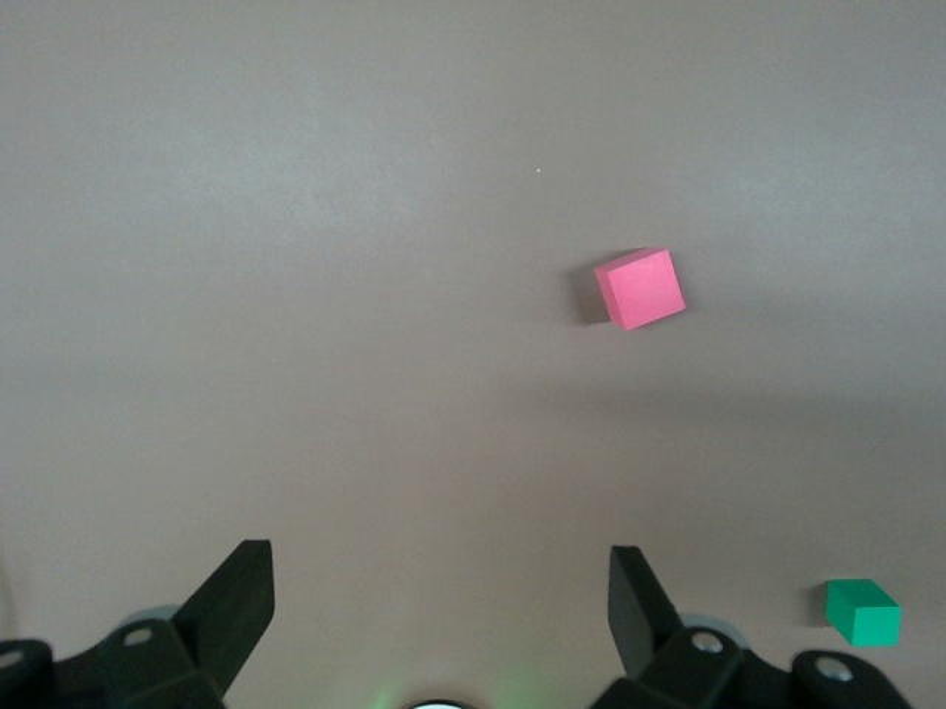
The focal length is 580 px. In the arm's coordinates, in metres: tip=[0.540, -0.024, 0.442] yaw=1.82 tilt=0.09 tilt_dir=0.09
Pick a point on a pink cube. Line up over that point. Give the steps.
Pink cube: pixel (639, 284)
Where the gripper would land: (474, 344)
Offset right in the image ≈ 0.156 m
Offset up in the image ≈ 0.062 m
Image right, in the arm's axes = (cos(yaw), sin(yaw)) = (cos(1.82), sin(1.82)) = (-0.247, 0.969)
Image up, in the arm's axes = (-sin(yaw), cos(yaw)) = (-0.969, -0.247)
Move = offset right * image right + offset up * image up = 0.156 * (-0.247, 0.969) + 0.062 * (-0.969, -0.247) = (-0.099, 0.136) m
Target = tip + move = (0.540, -0.024) + (-0.099, 0.136) = (0.441, 0.112) m
Distance to move = sqrt((-0.099)^2 + 0.136^2) = 0.168 m
Lined up already (within 0.02 m)? 0.168 >= 0.02, so no
